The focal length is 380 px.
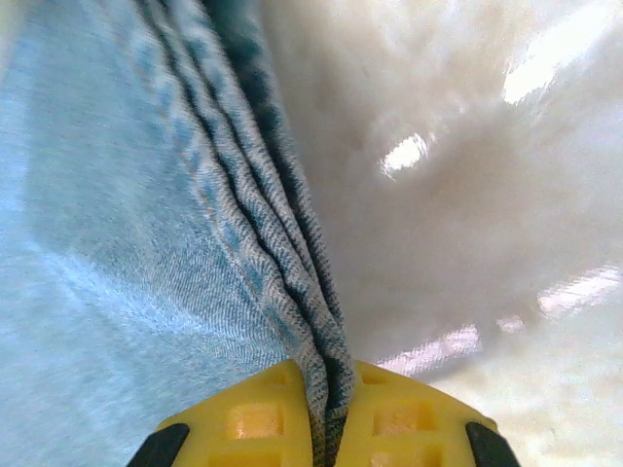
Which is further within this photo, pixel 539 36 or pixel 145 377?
pixel 145 377

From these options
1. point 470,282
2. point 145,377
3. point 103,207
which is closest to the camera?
point 470,282

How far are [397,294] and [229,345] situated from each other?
0.072m

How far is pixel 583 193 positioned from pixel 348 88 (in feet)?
0.246

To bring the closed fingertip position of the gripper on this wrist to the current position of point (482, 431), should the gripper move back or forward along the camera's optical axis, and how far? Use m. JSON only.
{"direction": "back", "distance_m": 0.032}

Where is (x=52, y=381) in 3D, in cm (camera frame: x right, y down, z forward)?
(-14.6, 8.1, 21.3)

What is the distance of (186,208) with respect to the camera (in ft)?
0.472

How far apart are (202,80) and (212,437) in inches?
4.17

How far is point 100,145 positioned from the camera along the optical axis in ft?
0.491

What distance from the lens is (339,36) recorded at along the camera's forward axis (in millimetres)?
115

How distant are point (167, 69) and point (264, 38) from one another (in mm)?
34

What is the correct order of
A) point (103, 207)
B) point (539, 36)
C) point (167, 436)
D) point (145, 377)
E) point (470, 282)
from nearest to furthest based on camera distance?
point (167, 436)
point (539, 36)
point (470, 282)
point (103, 207)
point (145, 377)

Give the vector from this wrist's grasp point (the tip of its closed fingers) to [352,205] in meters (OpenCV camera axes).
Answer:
(0.013, -0.046, 0.038)

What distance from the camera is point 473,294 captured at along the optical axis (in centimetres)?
12.7

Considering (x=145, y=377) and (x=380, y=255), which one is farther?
(x=145, y=377)

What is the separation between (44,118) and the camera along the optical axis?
0.503 ft

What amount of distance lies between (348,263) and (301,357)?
0.060 metres

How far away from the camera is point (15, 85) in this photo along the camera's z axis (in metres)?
0.152

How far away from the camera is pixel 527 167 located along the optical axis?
11.1 cm

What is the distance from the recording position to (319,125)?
126mm

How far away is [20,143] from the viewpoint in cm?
16.1

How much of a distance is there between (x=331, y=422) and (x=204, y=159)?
91 millimetres

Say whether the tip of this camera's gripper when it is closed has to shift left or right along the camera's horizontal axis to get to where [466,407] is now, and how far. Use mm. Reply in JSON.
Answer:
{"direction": "right", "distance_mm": 27}

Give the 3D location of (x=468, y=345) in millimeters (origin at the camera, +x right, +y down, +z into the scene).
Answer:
(55, 38, 134)

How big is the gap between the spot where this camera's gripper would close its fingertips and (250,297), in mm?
57

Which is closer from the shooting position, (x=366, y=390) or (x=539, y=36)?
(x=366, y=390)

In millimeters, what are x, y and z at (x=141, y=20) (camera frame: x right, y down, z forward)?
(-56, -71, 124)
